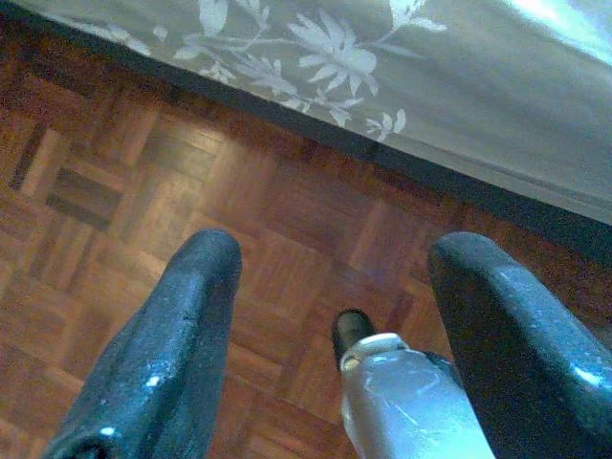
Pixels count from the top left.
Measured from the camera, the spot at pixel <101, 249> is 68cm away.
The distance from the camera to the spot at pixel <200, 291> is 7cm.
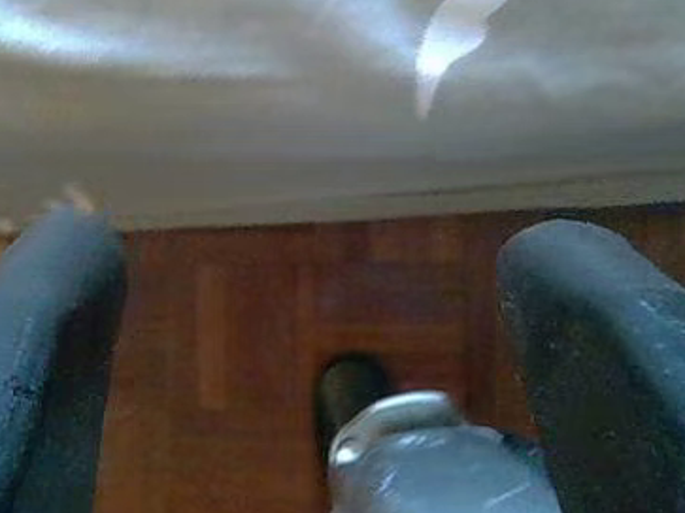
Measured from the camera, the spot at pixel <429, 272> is 67cm away.
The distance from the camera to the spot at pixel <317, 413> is 67cm.
